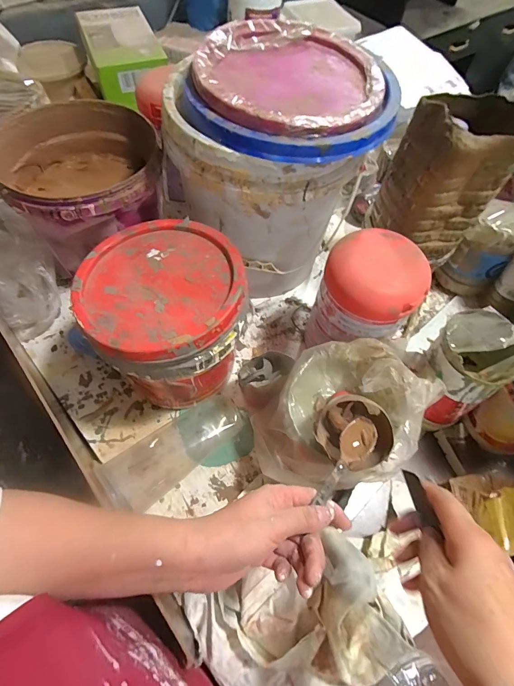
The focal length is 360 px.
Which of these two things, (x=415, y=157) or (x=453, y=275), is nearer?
(x=415, y=157)

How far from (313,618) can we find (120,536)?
23.5 centimetres

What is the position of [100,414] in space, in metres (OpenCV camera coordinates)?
(-0.228, 0.104, 0.521)

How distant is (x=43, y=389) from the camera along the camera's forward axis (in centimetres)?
53.4

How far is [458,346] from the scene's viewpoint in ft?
1.277

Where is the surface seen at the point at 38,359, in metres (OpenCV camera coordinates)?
(-0.345, 0.027, 0.565)

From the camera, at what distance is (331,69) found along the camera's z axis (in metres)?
0.446

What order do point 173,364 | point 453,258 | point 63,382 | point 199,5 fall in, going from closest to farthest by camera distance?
1. point 173,364
2. point 63,382
3. point 453,258
4. point 199,5

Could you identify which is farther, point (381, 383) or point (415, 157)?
point (415, 157)

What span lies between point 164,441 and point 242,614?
0.740ft

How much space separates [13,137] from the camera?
554 mm

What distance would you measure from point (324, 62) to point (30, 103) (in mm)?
484

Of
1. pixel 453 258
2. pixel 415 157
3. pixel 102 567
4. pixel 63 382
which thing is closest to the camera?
pixel 102 567

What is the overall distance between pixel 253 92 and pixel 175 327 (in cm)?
28.7

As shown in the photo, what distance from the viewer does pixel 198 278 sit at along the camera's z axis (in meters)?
0.406

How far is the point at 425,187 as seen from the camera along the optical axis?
0.444m

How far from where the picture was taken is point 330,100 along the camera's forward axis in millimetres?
426

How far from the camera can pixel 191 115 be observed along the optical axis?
0.399 meters

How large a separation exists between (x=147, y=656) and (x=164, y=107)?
530 millimetres

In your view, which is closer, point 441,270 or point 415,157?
point 415,157

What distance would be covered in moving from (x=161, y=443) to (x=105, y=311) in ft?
0.693

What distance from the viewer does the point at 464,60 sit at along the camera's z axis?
168.8 cm

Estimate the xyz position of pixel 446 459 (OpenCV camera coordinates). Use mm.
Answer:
(273, 167, 514)
